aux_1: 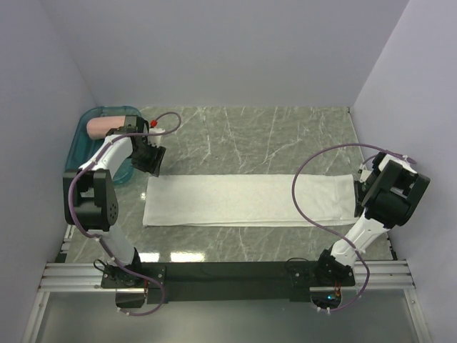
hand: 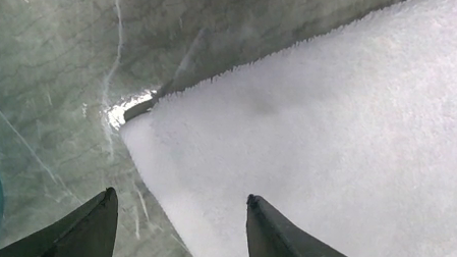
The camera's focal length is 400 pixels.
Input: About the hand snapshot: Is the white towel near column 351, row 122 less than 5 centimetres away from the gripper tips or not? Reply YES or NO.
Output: NO
